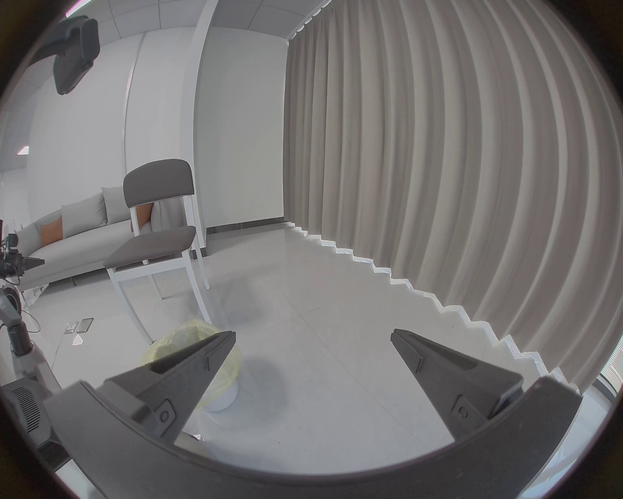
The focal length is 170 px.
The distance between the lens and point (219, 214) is 199.7 cm.
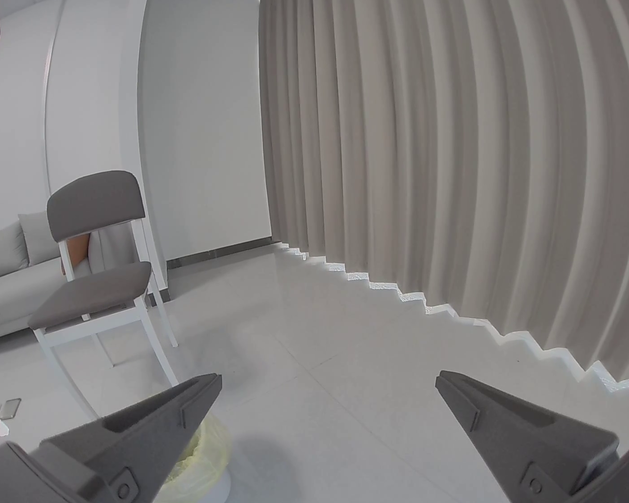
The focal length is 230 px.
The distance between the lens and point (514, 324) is 74.3 cm.
